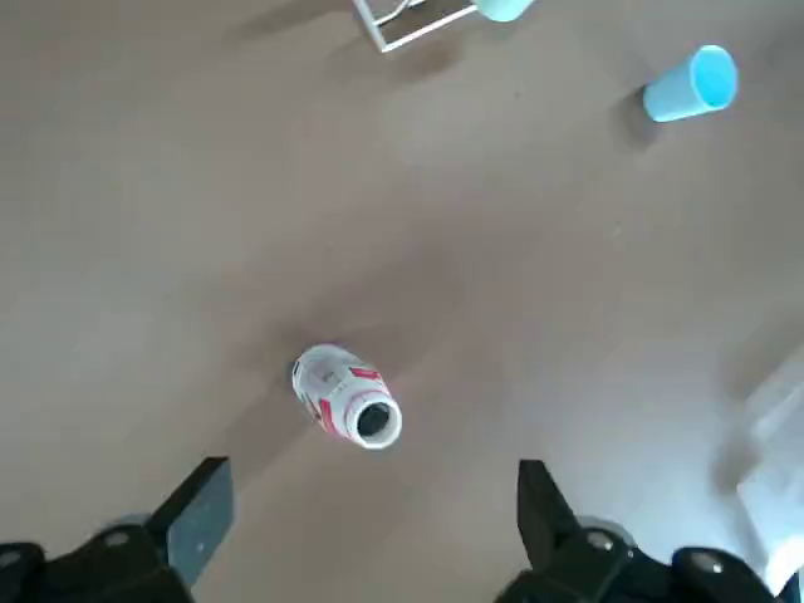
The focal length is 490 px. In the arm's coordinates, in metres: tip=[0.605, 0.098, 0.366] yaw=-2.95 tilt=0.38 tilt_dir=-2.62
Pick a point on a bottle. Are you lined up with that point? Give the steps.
Bottle: at (347, 397)
Going straight down, the gripper lands at: (276, 355)
Offset right in the image ≈ 0.036 m
Offset up in the image ≈ -0.016 m
Image right, in the arm's axes = (cos(yaw), sin(yaw)) = (cos(-2.95), sin(-2.95)) = (-0.982, -0.190)
Image up, in the arm's axes = (-sin(yaw), cos(yaw)) = (0.190, -0.982)
Move = offset right × image right + offset up × image up = 0.036 × (-0.982, -0.190) + (-0.016) × (0.190, -0.982) = (-0.038, 0.009) m
New position = tip + move = (0.605, 0.098) + (-0.038, 0.009) = (0.567, 0.107) m
Length of the move = √((-0.038)² + 0.009²) = 0.039 m
Lined up (within 0.02 m)? 0.039 ≥ 0.02, so no
